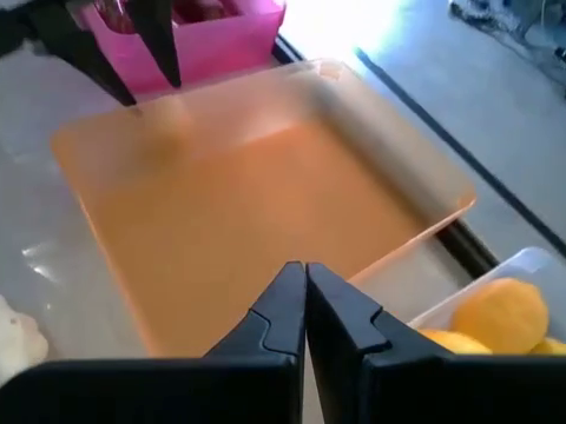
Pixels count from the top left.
**Question:** Estimate how far from the lens the spot at pixel (43, 232) is. Give it in metres. Format: JSON
**Answer:** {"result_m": 0.27}

**Question:** Is the spot at pixel (552, 27) set back farther from the camera than the spot at pixel (460, 104)? Format: JSON
**Answer:** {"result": true}

**Question:** Checking: how far is the spot at pixel (421, 181) from my camera right now? Give it in metres. Format: JSON
**Answer:** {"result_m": 0.32}

**Question:** How far is the spot at pixel (137, 91) from me, looking through this camera? Give it in metres. Format: JSON
**Answer:** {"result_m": 0.37}

**Question:** Looking at this photo, what's the depth of the spot at pixel (550, 70)? Give it in metres. Format: JSON
**Answer:** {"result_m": 2.39}

**Question:** What's the depth of the spot at pixel (441, 139) in this frame? Give it in metres. Format: JSON
**Answer:** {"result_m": 1.80}

